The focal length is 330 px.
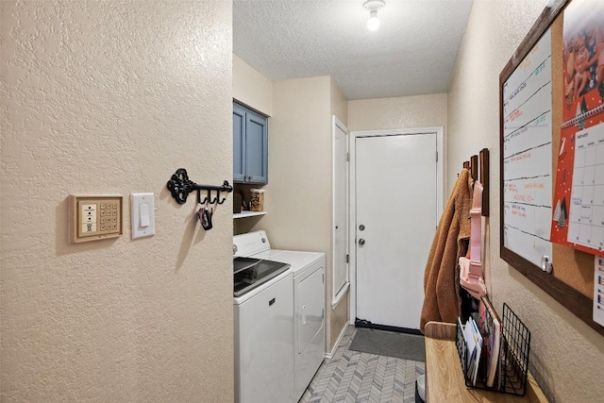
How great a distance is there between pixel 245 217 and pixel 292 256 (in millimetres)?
661

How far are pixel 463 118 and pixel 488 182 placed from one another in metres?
0.89

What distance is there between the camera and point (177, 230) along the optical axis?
1098 millimetres

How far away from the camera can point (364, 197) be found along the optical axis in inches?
136

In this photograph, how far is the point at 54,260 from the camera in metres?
0.72

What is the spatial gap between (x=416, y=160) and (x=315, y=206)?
1221 mm

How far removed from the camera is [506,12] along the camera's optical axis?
1151 millimetres

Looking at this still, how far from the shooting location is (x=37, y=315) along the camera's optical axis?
0.69m

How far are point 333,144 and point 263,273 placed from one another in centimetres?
136

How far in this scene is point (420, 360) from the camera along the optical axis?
2.76 meters

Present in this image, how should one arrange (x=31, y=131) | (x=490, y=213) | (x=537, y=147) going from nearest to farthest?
(x=31, y=131), (x=537, y=147), (x=490, y=213)

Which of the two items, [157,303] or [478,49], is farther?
[478,49]

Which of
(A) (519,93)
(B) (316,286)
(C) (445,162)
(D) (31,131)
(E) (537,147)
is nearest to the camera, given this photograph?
(D) (31,131)

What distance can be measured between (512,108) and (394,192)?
2.36 m

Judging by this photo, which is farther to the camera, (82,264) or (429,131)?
(429,131)

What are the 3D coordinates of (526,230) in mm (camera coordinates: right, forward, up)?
(617, 912, -81)

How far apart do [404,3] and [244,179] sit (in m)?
1.54

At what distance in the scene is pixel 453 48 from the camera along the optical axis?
2.25 meters

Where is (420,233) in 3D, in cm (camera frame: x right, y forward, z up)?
(118, 330, -32)

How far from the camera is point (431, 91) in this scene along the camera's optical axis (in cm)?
315

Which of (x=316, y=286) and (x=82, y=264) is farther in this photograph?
(x=316, y=286)

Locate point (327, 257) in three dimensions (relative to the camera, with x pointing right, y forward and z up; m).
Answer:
(0.22, 2.82, -0.47)

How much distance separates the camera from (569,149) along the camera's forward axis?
0.65 m
